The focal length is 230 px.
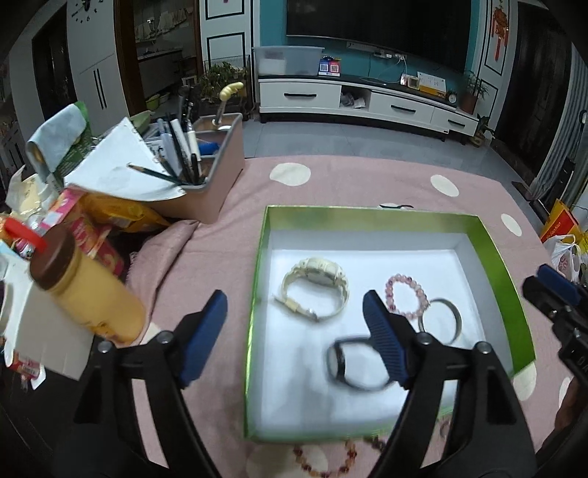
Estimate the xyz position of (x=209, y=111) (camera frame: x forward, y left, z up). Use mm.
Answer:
(1356, 602, 860)

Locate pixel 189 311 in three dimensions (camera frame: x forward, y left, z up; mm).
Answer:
(222, 116, -87)

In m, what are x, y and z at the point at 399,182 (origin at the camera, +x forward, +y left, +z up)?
(0.391, -0.201, 0.097)

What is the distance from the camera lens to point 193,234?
29.5cm

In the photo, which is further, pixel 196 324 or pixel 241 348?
pixel 241 348

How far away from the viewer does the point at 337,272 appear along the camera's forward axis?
0.712 ft

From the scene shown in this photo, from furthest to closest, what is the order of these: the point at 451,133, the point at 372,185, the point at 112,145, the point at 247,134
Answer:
the point at 451,133
the point at 247,134
the point at 372,185
the point at 112,145

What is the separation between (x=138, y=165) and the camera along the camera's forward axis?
0.845ft

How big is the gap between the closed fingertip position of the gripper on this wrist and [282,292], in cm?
9.3

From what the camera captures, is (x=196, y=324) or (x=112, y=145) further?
(x=112, y=145)

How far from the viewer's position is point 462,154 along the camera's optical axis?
155.9 cm

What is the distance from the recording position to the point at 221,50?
1344 millimetres

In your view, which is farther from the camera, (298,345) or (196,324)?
(298,345)

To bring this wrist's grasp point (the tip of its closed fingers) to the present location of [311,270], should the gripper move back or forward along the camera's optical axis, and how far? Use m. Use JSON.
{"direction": "forward", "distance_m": 0.092}

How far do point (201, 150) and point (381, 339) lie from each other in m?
0.346

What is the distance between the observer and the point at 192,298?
0.761 ft

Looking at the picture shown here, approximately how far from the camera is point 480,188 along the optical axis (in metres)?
0.408

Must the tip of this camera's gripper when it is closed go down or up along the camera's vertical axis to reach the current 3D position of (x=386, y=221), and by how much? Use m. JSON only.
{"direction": "up", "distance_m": 0.048}

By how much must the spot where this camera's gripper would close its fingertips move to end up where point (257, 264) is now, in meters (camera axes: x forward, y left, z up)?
(0.049, 0.029, 0.009)

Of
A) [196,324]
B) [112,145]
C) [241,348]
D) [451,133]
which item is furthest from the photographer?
[451,133]

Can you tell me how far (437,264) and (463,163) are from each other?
1824 mm

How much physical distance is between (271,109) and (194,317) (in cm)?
175.6

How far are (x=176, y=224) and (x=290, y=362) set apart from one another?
0.224 m

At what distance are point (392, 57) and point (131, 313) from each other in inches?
88.04

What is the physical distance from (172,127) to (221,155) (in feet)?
0.277

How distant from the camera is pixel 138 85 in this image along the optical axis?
1589mm

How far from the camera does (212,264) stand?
0.866 ft
